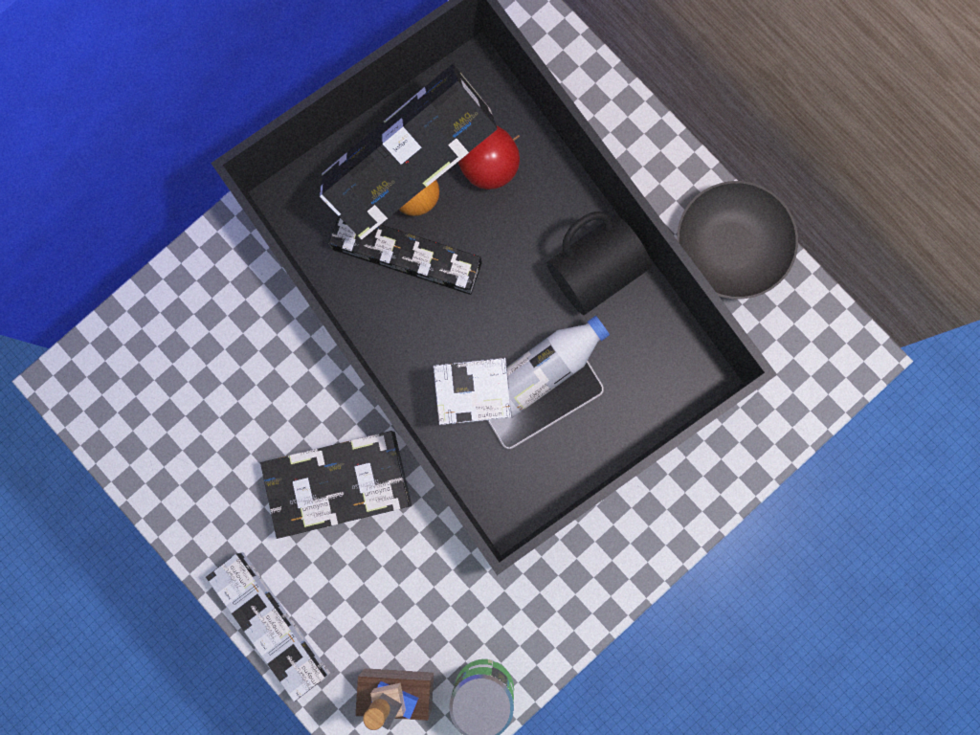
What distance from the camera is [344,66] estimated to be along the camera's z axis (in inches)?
62.77

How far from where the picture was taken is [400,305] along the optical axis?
1.326 m

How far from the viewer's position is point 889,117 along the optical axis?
1.094m

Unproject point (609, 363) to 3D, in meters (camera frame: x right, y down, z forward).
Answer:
(0.153, -0.006, 1.311)

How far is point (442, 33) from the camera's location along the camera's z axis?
50.90 inches

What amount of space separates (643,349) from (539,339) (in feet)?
0.442

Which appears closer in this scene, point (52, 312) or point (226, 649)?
point (52, 312)

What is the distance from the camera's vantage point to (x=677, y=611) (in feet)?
6.334

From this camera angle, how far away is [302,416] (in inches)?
51.83

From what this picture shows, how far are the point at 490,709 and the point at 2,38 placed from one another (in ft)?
2.868

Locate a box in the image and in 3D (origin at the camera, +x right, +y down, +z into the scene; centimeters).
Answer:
(407, 152), at (-9.6, -24.9, 118.3)

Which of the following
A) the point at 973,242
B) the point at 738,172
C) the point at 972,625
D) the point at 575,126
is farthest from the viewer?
the point at 972,625

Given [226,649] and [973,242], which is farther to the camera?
[226,649]

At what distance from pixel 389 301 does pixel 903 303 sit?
2.311 ft

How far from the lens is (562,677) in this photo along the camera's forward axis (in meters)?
1.271

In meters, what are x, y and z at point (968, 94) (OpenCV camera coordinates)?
(0.449, -0.257, 0.958)

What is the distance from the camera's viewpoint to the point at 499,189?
134.0cm

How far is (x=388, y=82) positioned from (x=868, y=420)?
1.171m
